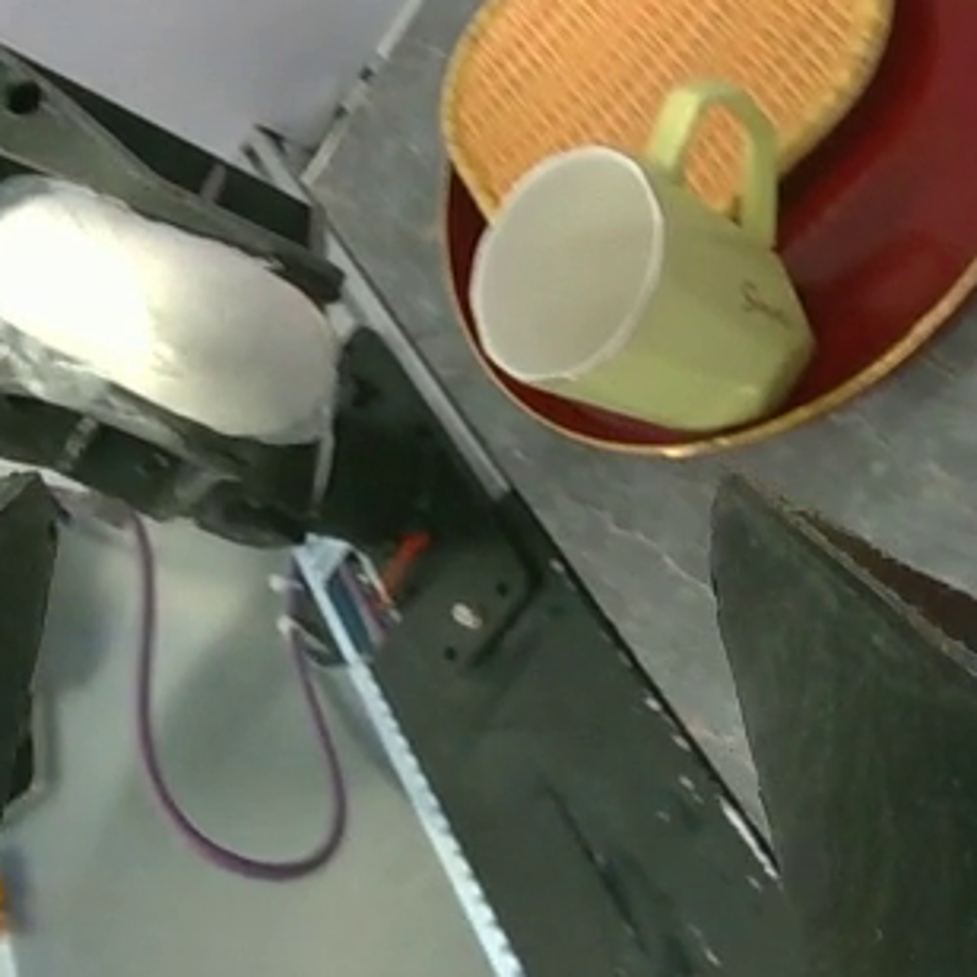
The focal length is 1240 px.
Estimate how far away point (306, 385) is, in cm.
17.6
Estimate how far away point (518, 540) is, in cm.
54.9
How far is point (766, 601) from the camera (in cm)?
12.6
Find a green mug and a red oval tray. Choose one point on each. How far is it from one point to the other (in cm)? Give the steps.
Green mug: pixel (674, 312), depth: about 39.3 cm
Red oval tray: pixel (905, 204), depth: about 45.3 cm
Offset across the image: about 10.7 cm
Depth offset = 45.3 - 39.3 = 6.0 cm
Total distance = sqrt(offset across the image^2 + depth offset^2) = sqrt(10.7^2 + 6.0^2) = 12.3 cm
